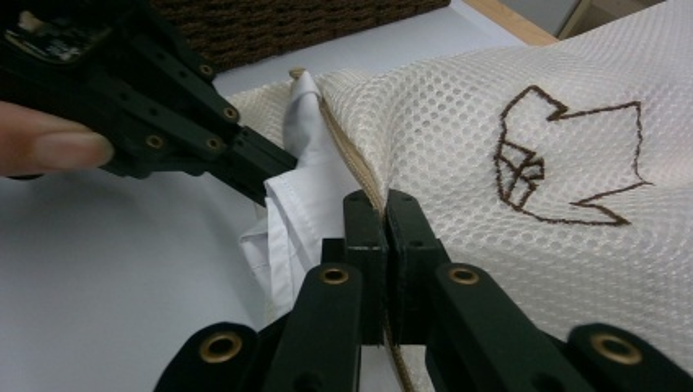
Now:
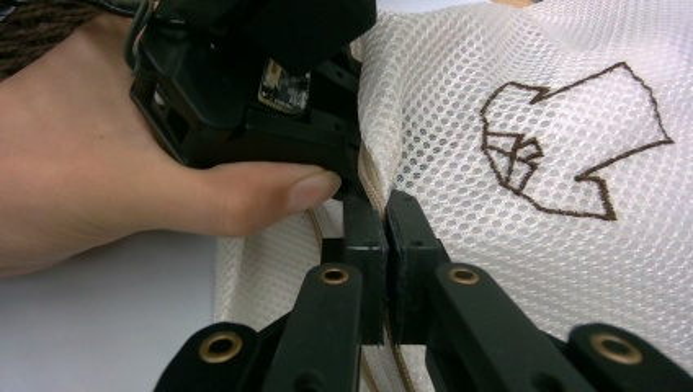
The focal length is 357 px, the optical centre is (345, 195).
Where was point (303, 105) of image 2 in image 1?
moved
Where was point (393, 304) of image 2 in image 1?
on the gripper
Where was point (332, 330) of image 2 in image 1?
on the gripper
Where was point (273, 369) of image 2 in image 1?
on the gripper
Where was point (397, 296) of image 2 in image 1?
on the gripper
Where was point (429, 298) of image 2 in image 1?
on the gripper
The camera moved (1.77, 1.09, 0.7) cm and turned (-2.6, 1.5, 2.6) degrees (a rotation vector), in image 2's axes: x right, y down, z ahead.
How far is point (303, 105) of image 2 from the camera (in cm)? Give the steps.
Same point in image 1: it moved, so can't triangulate
Depth by eye ≈ 11.8 cm
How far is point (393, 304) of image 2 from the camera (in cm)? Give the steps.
Same point in image 1: it moves with the camera, so can't triangulate
Depth by eye ≈ 10.2 cm
